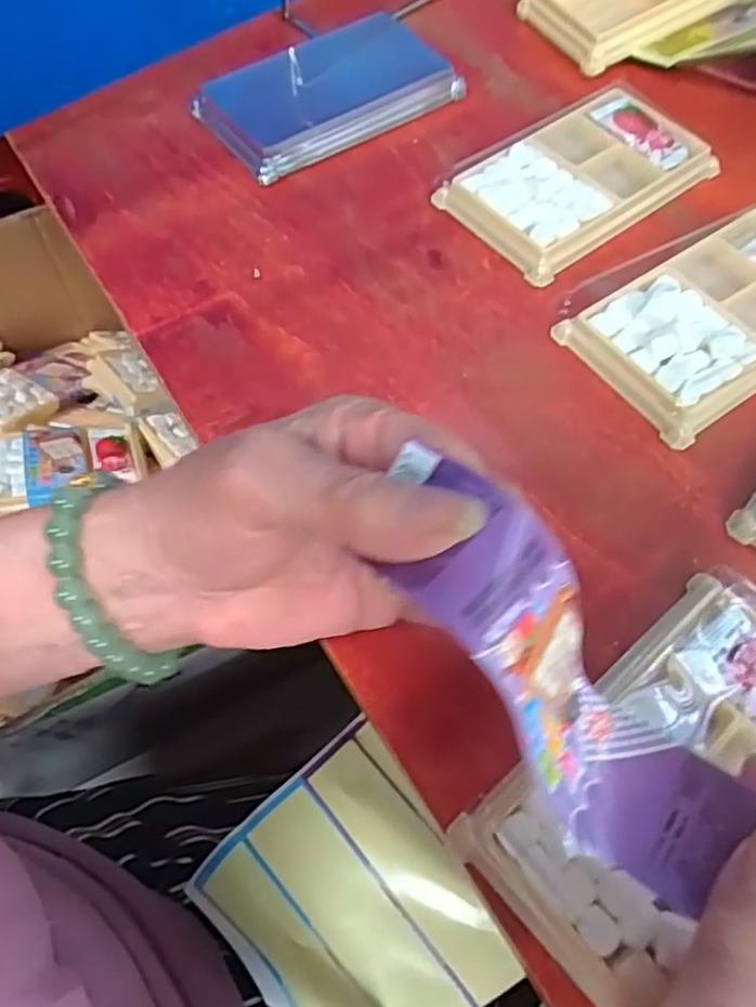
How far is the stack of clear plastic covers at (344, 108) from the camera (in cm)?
41.6
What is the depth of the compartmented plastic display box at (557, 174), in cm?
38.0
